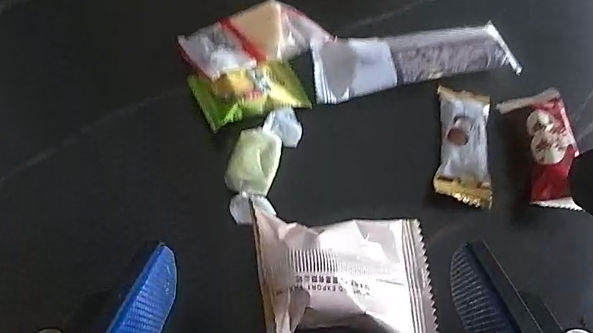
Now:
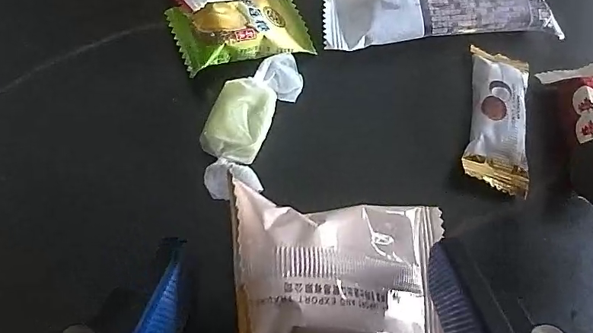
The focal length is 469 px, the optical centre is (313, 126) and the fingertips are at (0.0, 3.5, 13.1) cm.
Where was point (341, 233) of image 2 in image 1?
[337, 240]
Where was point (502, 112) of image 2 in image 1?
[465, 139]
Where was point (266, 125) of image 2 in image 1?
[275, 164]
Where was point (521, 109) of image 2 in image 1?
[482, 136]
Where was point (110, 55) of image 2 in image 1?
[146, 117]
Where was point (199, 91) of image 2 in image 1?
[220, 143]
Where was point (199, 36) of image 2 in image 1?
[217, 99]
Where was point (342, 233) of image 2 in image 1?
[337, 239]
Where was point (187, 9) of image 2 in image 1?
[205, 77]
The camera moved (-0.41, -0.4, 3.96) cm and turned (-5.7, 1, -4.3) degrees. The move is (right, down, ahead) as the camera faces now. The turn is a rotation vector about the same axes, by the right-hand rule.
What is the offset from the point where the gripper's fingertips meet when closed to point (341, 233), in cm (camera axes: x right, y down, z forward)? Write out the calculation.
Same point in image 1: (337, 240)
Lens distortion: small
With the camera's turn undone = (337, 240) rotated by (5.7, -1, 4.3) degrees = (322, 193)
Parallax in y = 193 − 233 = -40 px
Pixels from centre = 193 − 126 = 67 px
Depth = (focal length × move down − pixels from centre × move ahead) / parallax = (469 × (-0.4) − 67 × 3.96) / (-40) = (-187.6 − 265.32) / (-40) = -452.92 / (-40) = 11.3 cm
Right of the camera = (x − centre x) × depth / focal length = (341 − 313) × 11.3 / 469 = 0.7 cm
Down from the camera = (y − centre y) × depth / focal length = (233 − 126) × 11.3 / 469 = 2.6 cm
Offset = (right, down, depth) − fingertips = (0.7, 2.6, 11.3) − (0.0, 3.5, 13.1) = (0.7, -0.9, -1.8) cm
Between the fingers? maybe
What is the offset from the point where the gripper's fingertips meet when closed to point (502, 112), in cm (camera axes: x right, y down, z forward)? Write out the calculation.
Same point in image 1: (465, 139)
Lens distortion: too large to triangulate
Depth ≈ 15.3 cm
Right of the camera ≈ 6.6 cm
Down from the camera ≈ -0.5 cm
Offset = (right, down, depth) − fingertips = (6.6, -0.5, 15.3) − (0.0, 3.5, 13.1) = (6.6, -4.0, 2.2) cm
Between the fingers? no
